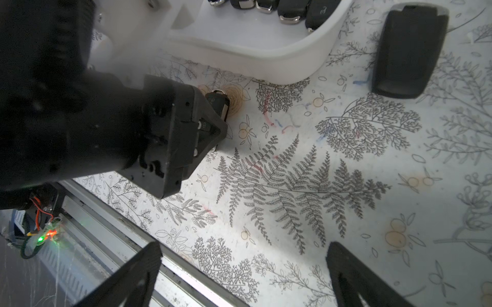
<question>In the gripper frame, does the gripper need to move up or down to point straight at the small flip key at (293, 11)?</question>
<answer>up</answer>
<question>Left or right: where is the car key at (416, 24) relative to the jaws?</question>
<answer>right</answer>
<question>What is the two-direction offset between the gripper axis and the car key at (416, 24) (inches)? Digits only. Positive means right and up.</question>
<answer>(5, 4)</answer>
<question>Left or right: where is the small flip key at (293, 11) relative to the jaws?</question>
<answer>right</answer>
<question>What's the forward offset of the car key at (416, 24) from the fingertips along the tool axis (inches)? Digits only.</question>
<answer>4</answer>
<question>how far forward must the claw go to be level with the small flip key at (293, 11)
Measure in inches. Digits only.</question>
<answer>6</answer>
